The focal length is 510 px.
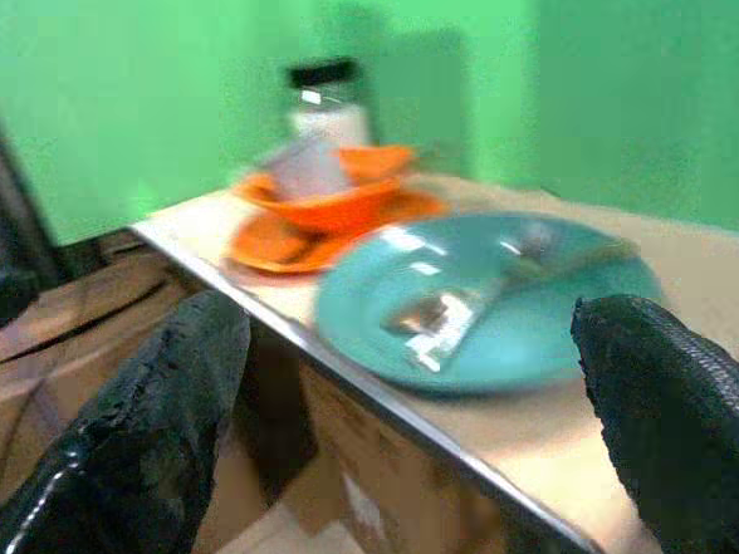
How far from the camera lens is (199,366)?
78mm

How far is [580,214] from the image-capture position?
496 millimetres

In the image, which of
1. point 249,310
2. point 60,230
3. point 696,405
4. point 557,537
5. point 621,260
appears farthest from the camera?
point 60,230

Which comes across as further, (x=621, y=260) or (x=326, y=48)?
(x=326, y=48)

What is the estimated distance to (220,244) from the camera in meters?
0.561

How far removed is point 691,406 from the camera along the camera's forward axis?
0.066 m

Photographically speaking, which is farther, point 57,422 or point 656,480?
point 57,422

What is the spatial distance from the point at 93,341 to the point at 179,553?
0.822 meters

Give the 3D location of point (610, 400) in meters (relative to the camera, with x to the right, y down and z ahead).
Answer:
(0.041, 0.021, 0.086)

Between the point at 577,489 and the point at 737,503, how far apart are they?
0.635 feet

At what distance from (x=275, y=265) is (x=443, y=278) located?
0.511 feet

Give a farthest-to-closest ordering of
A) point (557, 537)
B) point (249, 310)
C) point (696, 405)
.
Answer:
point (249, 310) → point (557, 537) → point (696, 405)

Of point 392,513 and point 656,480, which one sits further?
point 392,513

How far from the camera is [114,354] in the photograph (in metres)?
0.760

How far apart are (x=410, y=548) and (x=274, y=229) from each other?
49.8 centimetres

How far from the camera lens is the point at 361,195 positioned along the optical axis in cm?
46.9

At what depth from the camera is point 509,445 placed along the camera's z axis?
258 millimetres

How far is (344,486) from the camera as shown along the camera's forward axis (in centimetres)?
84.6

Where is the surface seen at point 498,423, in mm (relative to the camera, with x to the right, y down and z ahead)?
(69, 79, 271)

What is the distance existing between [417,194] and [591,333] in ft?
1.594

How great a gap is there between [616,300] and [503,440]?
0.634ft

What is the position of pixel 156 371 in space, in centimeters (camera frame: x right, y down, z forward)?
(-2.9, 1.3, 7.0)

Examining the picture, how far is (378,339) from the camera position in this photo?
34.4 cm
